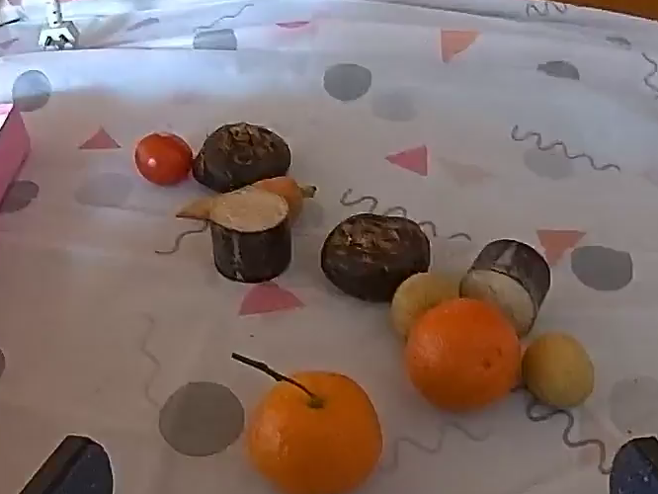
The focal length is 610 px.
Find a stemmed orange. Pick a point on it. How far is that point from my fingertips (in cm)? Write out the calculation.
Where the fingertips would meet: at (364, 427), depth ≈ 12.9 cm
Stemmed orange: at (313, 436), depth ≈ 17.2 cm
Forward = object depth − fingertip depth = 17.2 − 12.9 = 4.3 cm
Right of the fingertips ≈ -1.5 cm
Down from the fingertips ≈ 1.5 cm
Distance = √(forward² + right² + down²) = √(4.3² + (-1.5)² + 1.5²) = 4.8 cm
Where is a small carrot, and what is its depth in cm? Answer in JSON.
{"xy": [288, 189], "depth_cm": 28.1}
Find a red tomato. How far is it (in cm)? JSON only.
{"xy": [162, 156], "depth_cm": 30.1}
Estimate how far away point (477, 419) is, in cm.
21.2
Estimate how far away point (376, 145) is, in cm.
34.2
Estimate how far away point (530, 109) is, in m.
0.367
